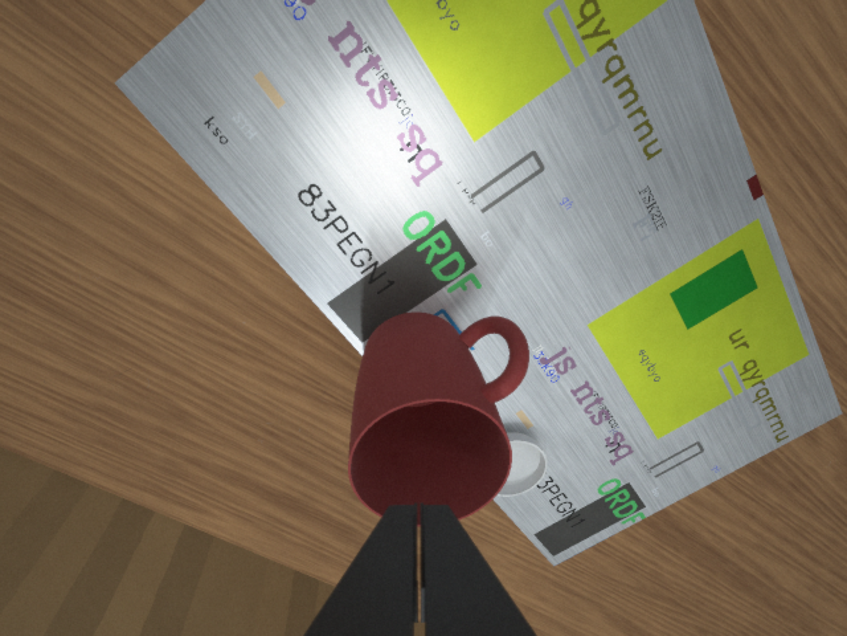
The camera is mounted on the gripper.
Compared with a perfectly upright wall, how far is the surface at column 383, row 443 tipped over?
3°.
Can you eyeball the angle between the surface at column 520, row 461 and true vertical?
90°.
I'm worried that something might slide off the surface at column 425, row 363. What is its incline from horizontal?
89°.
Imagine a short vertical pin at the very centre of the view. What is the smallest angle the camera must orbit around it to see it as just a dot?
27°.
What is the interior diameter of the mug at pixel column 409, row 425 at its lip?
7.5 cm.
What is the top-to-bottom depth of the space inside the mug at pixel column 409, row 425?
9.3 cm.
